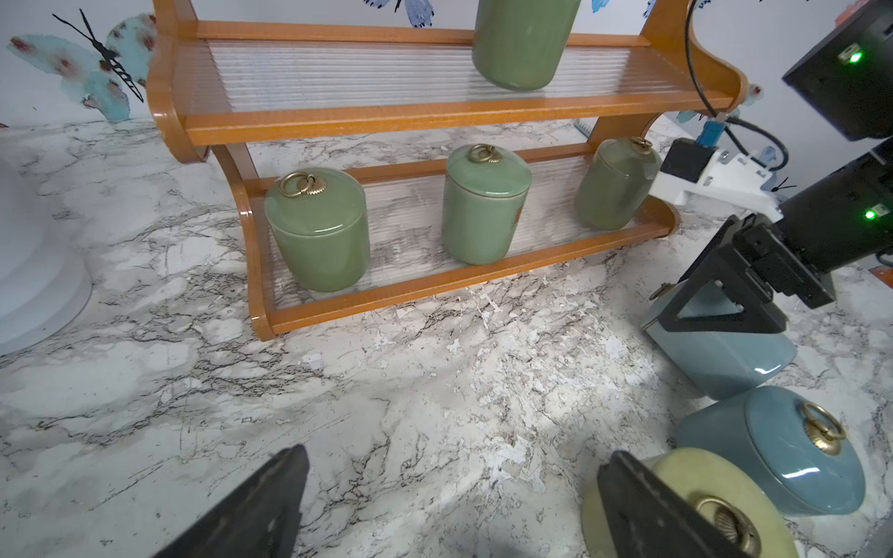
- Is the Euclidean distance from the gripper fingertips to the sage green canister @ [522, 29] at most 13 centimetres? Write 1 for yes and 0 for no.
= 0
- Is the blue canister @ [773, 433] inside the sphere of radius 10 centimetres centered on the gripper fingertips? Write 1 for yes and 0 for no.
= 0
